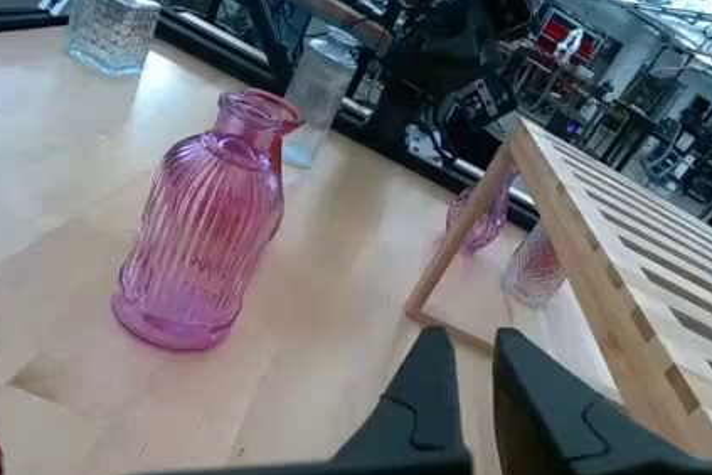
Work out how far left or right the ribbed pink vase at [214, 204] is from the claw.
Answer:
107 millimetres left, more or less.
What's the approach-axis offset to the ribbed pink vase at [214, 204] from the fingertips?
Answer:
The ribbed pink vase at [214, 204]: 155 millimetres.
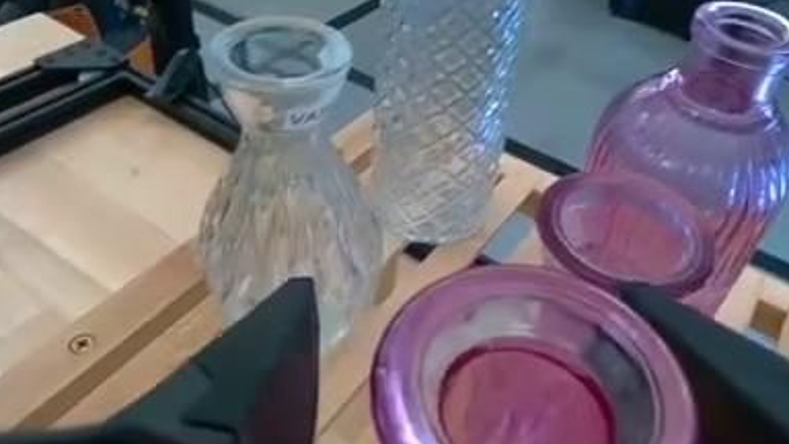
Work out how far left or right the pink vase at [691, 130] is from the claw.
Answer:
68 millimetres right, more or less.
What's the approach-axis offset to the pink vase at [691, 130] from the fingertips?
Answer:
The pink vase at [691, 130]: 91 millimetres.
